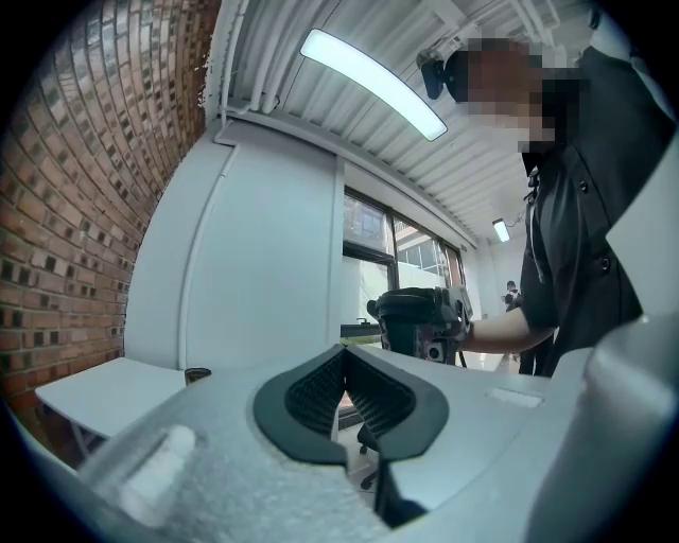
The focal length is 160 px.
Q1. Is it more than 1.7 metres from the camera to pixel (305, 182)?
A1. Nope

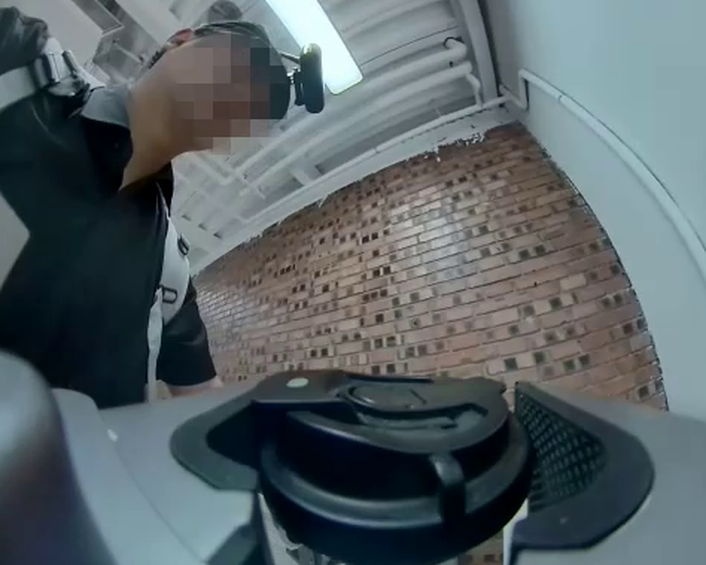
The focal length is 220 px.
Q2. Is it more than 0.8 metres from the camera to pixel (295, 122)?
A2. Yep

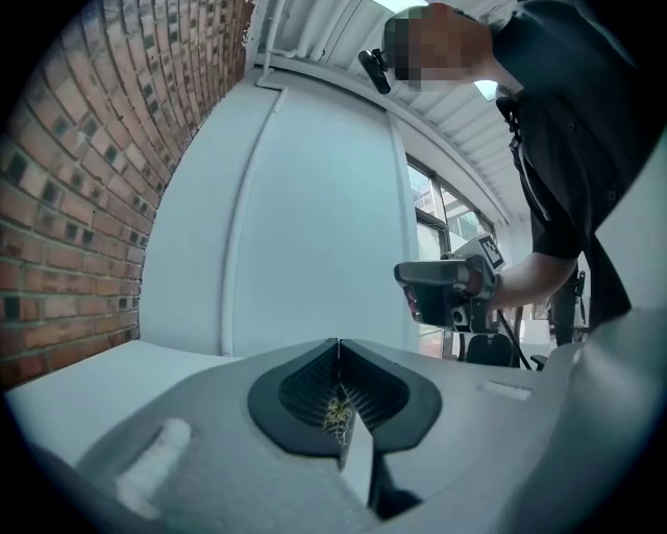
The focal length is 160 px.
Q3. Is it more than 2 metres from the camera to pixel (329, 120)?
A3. Nope

